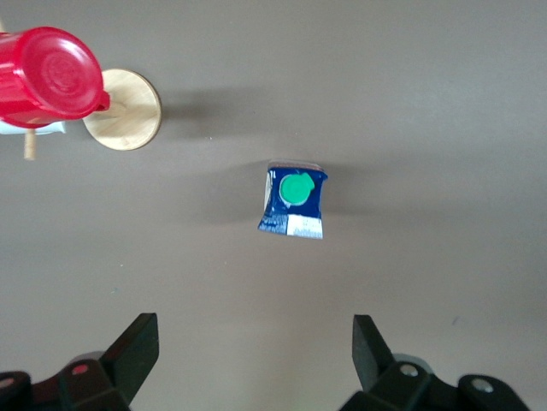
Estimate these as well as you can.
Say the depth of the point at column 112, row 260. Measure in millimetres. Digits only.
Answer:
583
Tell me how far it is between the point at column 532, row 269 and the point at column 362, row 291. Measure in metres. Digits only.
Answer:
0.305
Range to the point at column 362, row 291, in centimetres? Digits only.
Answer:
59.4
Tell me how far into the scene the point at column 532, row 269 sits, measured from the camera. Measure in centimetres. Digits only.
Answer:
58.5
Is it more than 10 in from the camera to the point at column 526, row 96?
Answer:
Yes.
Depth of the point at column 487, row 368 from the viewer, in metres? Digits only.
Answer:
0.628
